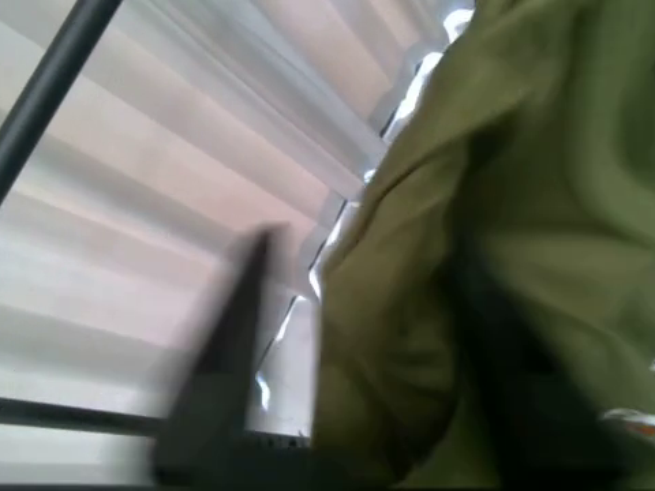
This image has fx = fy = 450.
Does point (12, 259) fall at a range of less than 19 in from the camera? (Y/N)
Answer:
N
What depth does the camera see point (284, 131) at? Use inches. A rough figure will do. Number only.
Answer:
53
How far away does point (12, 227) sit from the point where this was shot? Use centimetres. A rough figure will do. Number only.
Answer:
95
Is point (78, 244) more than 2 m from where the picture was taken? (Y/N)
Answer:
N
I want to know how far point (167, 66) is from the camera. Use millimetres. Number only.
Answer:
1069
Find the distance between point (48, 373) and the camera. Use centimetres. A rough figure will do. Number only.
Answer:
105
